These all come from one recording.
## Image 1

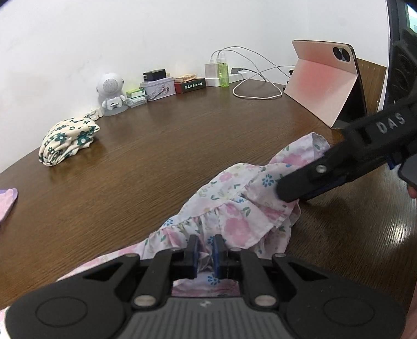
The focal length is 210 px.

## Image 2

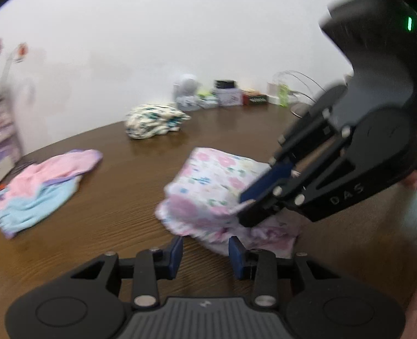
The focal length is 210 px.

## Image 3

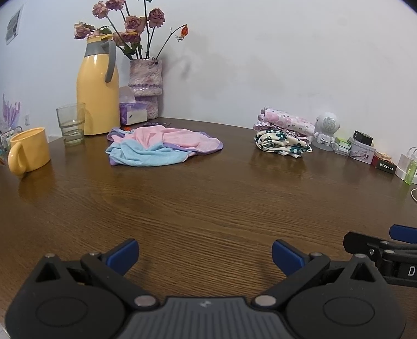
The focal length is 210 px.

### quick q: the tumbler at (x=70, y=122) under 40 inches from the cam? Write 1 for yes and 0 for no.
1

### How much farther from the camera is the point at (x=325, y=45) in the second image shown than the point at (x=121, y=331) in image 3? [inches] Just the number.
34.7

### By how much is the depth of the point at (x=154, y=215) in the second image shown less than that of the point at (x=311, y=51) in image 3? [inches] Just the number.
13.7

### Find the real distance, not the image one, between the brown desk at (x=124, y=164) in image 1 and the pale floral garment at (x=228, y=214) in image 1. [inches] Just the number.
8.4

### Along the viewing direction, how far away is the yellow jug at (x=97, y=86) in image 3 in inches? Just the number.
19.4

